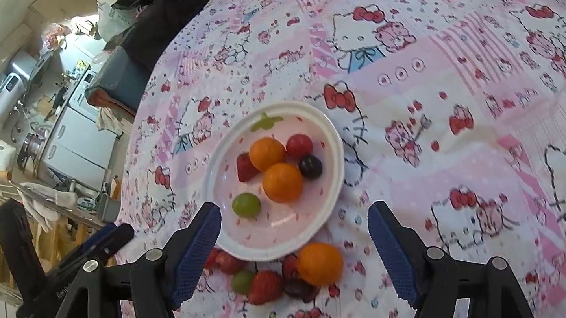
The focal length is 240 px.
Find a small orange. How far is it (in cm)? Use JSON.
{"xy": [267, 151], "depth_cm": 27.3}
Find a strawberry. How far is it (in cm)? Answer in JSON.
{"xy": [267, 284], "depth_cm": 20.4}
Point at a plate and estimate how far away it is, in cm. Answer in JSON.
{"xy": [283, 227], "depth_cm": 25.5}
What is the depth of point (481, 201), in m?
0.146
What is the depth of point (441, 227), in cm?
15.6
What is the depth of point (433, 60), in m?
0.224
